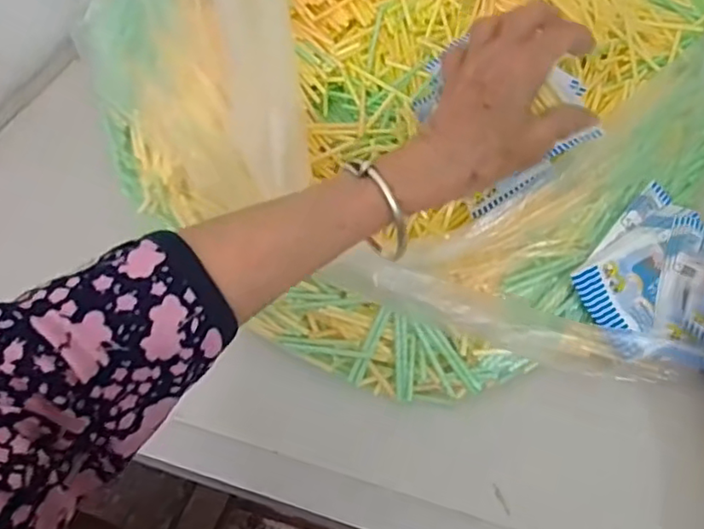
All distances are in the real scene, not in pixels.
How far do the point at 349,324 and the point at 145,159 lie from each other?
0.199 meters

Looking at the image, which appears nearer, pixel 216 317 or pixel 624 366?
pixel 216 317

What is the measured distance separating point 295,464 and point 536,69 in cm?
27.3

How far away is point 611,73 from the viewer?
42.8cm

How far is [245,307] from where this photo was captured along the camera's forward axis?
29.2cm

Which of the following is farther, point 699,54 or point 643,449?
point 699,54

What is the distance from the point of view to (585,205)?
1.288ft

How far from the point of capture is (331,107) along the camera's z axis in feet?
1.597

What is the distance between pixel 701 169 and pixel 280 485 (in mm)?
362

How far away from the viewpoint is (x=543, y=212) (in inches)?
15.20

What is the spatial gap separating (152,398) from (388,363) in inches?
6.25

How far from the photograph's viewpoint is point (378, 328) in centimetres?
39.8

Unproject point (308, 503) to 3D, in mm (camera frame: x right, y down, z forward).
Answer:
(-22, 139, 377)

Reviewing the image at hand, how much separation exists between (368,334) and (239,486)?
0.112m

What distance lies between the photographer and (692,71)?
1.380ft

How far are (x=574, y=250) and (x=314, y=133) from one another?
0.695ft

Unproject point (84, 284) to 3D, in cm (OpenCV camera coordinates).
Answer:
(-10.6, 0.7, 27.3)

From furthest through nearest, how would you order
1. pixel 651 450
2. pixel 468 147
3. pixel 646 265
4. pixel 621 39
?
pixel 621 39 → pixel 646 265 → pixel 651 450 → pixel 468 147

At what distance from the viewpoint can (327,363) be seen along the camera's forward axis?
41.7 centimetres

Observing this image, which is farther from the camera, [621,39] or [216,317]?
[621,39]

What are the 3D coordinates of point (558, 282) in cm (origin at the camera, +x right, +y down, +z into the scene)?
(13.9, 1.2, 38.6)

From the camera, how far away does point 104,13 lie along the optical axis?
1.535 feet

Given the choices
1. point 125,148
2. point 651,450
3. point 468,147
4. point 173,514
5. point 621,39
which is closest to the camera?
point 468,147
